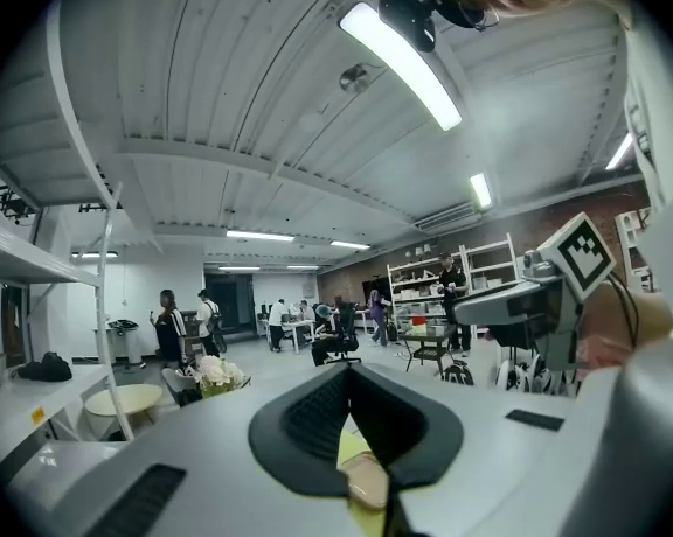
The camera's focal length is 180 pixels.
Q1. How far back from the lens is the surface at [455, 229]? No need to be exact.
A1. 3.9 metres.

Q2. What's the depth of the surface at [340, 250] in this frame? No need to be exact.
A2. 5.5 metres.

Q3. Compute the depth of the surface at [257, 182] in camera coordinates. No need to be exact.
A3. 2.2 metres.

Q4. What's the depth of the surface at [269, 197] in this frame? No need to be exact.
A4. 2.6 metres.

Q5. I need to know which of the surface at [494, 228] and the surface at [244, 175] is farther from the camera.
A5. The surface at [494, 228].

